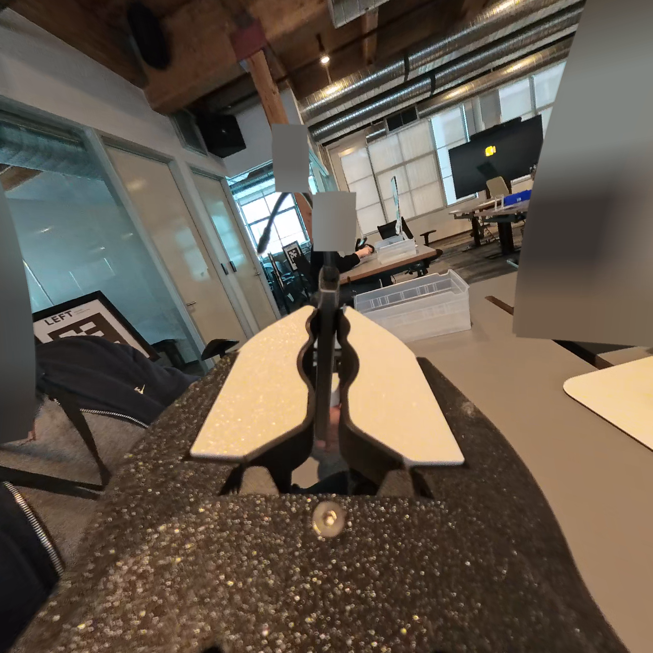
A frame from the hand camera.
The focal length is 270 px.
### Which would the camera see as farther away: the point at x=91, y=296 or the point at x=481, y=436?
The point at x=91, y=296.

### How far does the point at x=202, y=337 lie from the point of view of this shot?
271 centimetres.

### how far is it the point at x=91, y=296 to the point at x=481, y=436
122 centimetres.

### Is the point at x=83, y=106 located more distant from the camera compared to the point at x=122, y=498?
Yes.

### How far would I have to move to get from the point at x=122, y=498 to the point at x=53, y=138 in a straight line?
321 centimetres.

